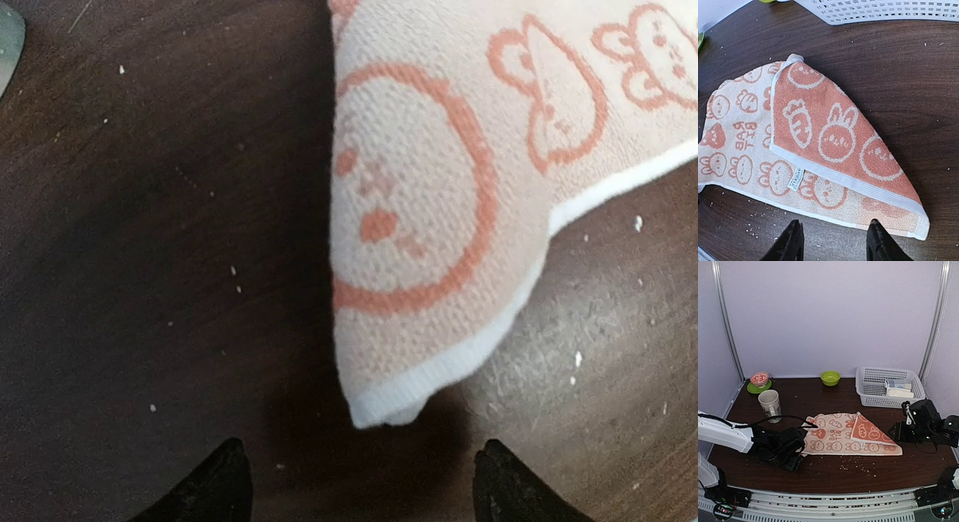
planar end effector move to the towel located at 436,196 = 0.5 inches to the right; 2.8 inches up
